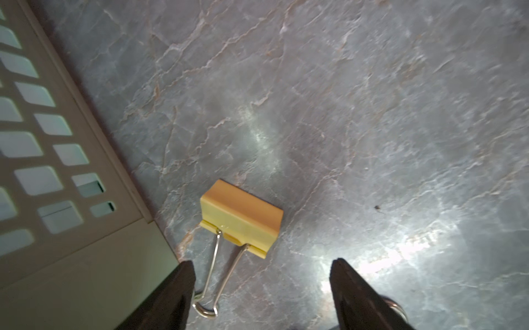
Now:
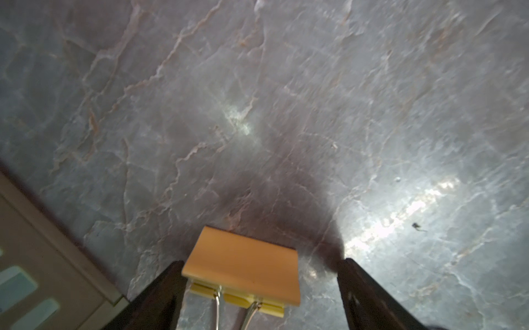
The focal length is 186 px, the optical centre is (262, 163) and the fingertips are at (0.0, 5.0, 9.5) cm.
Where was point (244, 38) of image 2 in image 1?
[269, 50]
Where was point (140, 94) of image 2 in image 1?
[192, 77]
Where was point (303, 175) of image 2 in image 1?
[296, 153]
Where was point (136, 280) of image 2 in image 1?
[161, 212]
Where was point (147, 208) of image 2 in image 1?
[180, 159]
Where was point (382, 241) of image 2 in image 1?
[349, 215]
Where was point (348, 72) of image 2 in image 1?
[339, 84]
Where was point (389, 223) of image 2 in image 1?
[357, 202]
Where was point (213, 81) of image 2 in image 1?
[244, 76]
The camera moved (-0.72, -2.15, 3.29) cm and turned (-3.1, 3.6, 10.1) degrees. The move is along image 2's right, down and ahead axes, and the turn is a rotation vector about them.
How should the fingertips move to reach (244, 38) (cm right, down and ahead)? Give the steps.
Match in image 1: (269, 50)
Lens distortion: small
Corrected for the turn = (269, 50) rotated by (3.1, -3.6, -10.1) degrees = (236, 37)
Parallax in x = 236 - 244 = -8 px, too small to triangulate
Estimated depth ≈ 8.3 cm
Right of the camera ≈ -0.8 cm
Down from the camera ≈ -5.2 cm
From the fingertips = (right, down, depth) - fingertips = (-0.8, -5.2, 8.3) - (0.0, 5.0, 9.5) = (-0.8, -10.2, -1.2) cm
Between the fingers? no
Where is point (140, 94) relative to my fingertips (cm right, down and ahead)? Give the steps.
Match in image 1: (192, 77)
Lens distortion: small, but non-square pixels can throw off triangulation
Estimated depth ≈ 8.9 cm
Right of the camera ≈ -5.9 cm
Down from the camera ≈ -3.1 cm
From the fingertips = (right, down, depth) - fingertips = (-5.9, -3.1, 8.9) - (0.0, 5.0, 9.5) = (-5.9, -8.1, -0.6) cm
Between the fingers? no
